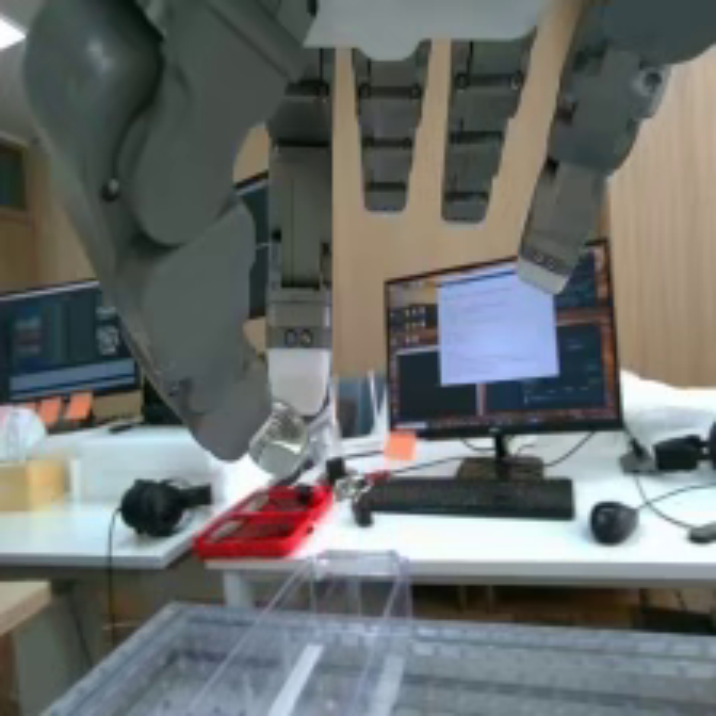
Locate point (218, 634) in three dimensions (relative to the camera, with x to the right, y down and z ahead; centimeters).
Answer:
(-15.4, 22.5, 46.7)

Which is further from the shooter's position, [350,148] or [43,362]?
[350,148]

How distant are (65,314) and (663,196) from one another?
8.914ft

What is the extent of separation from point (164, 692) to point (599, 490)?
0.824 m

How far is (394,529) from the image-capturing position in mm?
838

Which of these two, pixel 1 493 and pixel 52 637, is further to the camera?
pixel 52 637

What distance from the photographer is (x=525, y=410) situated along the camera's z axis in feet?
3.327

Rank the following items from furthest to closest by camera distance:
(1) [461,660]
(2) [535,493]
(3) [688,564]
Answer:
(2) [535,493], (3) [688,564], (1) [461,660]

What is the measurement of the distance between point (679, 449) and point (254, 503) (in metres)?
0.930

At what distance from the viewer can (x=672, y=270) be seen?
7.208ft

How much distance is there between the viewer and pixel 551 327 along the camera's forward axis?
1.004 meters

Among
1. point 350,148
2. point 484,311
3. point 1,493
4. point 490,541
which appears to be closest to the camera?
point 490,541

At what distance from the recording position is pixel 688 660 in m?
0.348

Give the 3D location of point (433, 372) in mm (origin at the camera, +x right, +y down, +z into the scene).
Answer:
(178, 30, 1112)

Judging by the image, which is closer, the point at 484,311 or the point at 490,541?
the point at 490,541

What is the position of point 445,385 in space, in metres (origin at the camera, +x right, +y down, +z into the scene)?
(0.208, 0.054, 1.097)

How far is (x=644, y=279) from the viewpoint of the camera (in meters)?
2.231

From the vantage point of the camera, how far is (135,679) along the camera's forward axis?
41.5 cm

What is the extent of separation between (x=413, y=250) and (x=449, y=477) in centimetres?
190.0

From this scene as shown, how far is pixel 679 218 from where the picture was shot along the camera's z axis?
86.14 inches

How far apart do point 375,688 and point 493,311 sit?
850mm

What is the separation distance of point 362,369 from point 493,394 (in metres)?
1.860

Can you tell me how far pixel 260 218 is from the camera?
1.289 meters
